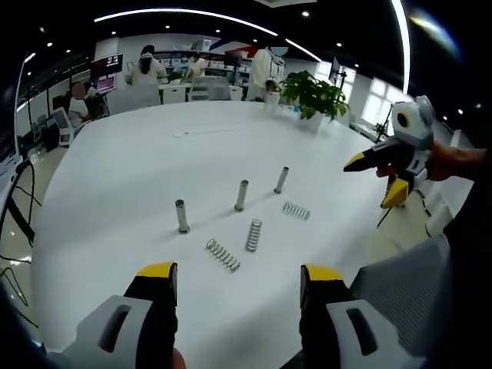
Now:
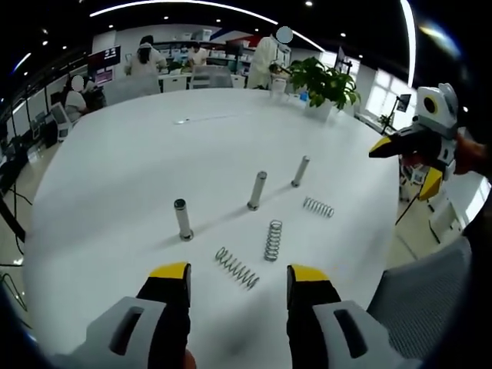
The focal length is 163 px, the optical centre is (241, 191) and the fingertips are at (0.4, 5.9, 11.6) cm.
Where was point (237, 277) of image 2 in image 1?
[223, 262]
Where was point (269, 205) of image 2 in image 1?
[253, 208]
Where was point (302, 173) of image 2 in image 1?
[283, 181]
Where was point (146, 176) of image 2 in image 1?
[149, 182]
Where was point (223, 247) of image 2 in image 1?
[212, 239]
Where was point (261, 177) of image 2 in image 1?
[244, 184]
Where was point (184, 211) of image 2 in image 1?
[183, 209]
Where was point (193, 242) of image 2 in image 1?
[189, 235]
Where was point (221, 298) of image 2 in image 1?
[210, 280]
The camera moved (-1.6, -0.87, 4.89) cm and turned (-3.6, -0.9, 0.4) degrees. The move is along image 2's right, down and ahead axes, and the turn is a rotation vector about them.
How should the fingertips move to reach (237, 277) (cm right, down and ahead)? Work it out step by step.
Same point in image 1: (223, 262)
Lens distortion: too large to triangulate
Depth ~ 15.3 cm
Right of the camera ~ -0.4 cm
Down from the camera ~ 8.9 cm
From the fingertips = (right, down, depth) - fingertips = (-0.4, 8.9, 15.3) - (0.4, 5.9, 11.6) = (-0.8, 3.0, 3.7) cm
Is that point where the fingertips would close? no
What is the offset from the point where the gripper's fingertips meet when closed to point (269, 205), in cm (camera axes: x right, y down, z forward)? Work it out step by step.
Same point in image 1: (253, 208)
Lens distortion: too large to triangulate
Depth ~ 23.5 cm
Right of the camera = (x - centre x) * depth / focal length = (269 - 241) * 23.5 / 163 = 4.0 cm
Down from the camera = (y - centre y) * depth / focal length = (205 - 191) * 23.5 / 163 = 2.0 cm
From the fingertips = (right, down, depth) - fingertips = (4.0, 2.0, 23.5) - (0.4, 5.9, 11.6) = (3.6, -3.9, 11.9) cm
Is that point where the fingertips would close? no
